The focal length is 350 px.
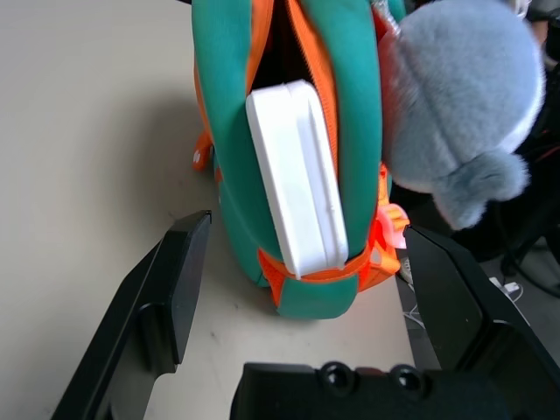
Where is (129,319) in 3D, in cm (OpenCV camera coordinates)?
(-3.2, 2.3, 7.3)

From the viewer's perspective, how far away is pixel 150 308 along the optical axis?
0.077 metres

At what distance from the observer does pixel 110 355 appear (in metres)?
0.065

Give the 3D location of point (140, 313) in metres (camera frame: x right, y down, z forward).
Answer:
(-0.030, 0.022, 0.075)

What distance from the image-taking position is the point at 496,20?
0.452 ft

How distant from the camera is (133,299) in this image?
78mm

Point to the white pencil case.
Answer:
(297, 179)

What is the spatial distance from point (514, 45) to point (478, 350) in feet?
0.393

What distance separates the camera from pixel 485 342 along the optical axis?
8.2cm

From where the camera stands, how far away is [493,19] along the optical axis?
5.44 inches

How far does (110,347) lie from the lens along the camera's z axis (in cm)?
6.7

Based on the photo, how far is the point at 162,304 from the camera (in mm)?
78
